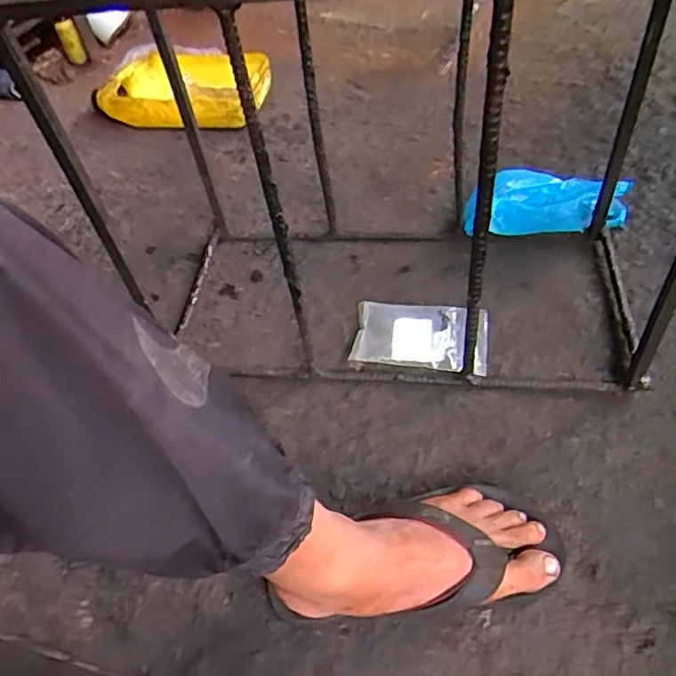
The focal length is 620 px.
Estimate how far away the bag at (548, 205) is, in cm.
81.8
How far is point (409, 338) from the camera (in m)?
0.714
